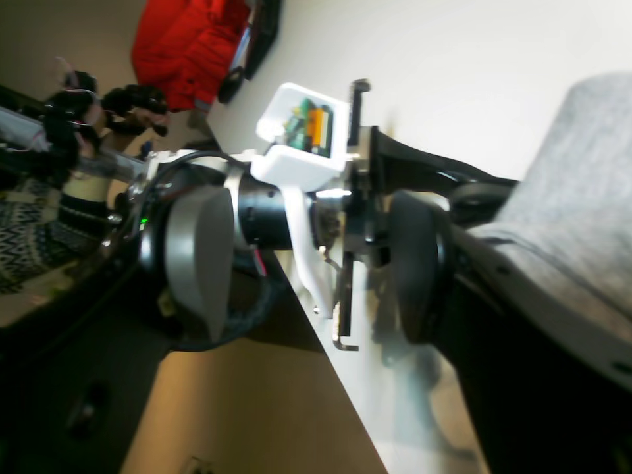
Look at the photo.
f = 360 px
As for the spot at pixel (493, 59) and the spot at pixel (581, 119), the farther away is the spot at pixel (493, 59).
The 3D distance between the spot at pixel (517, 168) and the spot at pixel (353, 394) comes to 18.6 centimeters.
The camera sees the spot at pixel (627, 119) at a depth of 16.4 centimeters.
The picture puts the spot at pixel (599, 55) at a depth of 18.7 centimeters.
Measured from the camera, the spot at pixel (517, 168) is 20.7 centimeters away.
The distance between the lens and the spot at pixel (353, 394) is 26.4 centimeters.
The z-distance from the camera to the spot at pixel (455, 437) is 19.4 centimeters.
